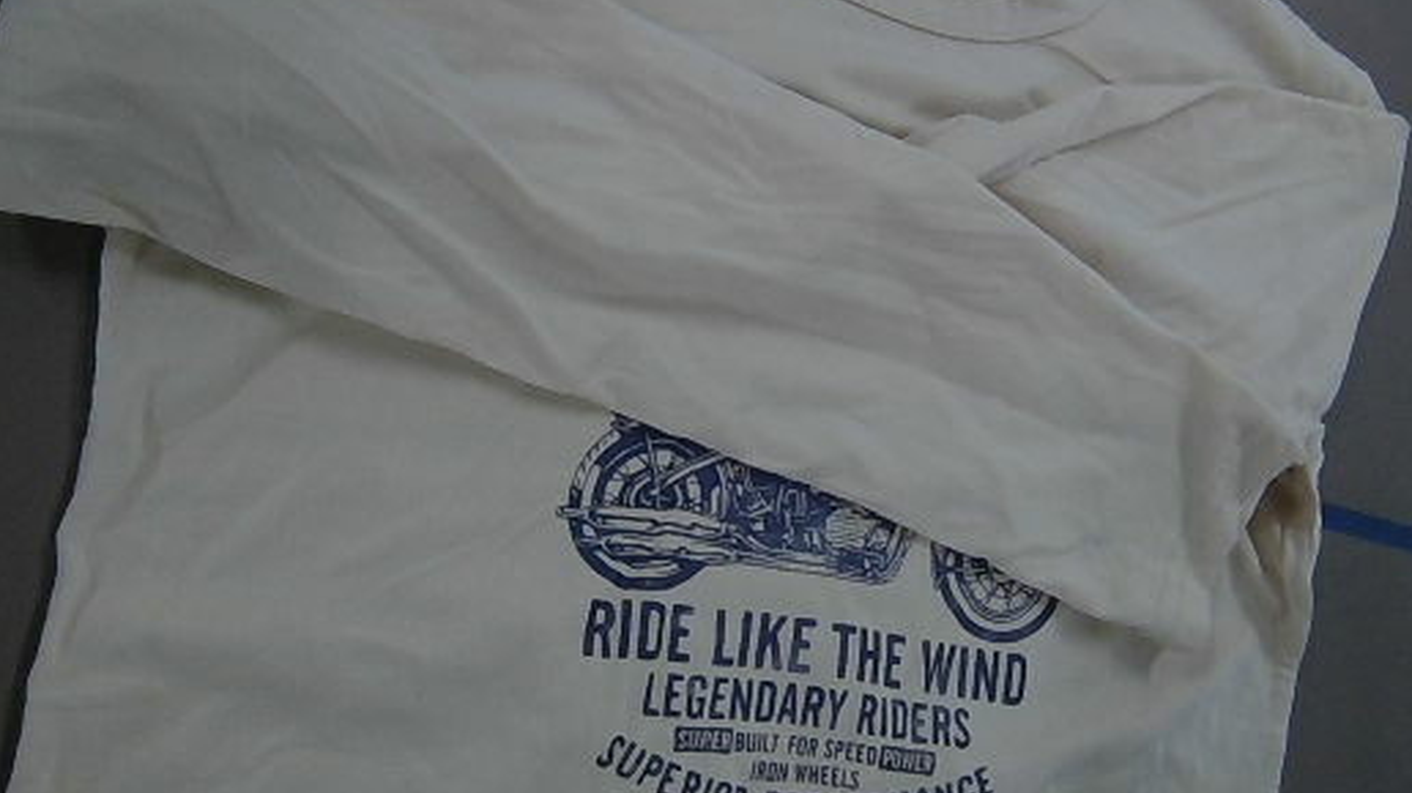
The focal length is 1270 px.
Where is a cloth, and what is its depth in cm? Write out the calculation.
Pixel: (688, 537)
Edges: (98, 395), (1320, 427)
Apparent size = √((1320 − 98)² + (427 − 395)²) = 1222 px
Real size ≈ 39.9 cm
Depth = focal length × real size ÷ apparent size = 1270 × 39.9 ÷ 1222 = 41.5 cm
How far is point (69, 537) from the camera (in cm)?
31.7
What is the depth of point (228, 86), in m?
0.343
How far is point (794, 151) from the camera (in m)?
0.403
